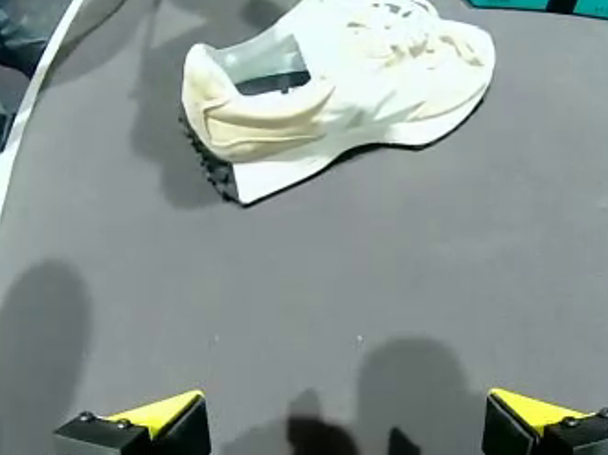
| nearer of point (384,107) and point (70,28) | point (384,107) |
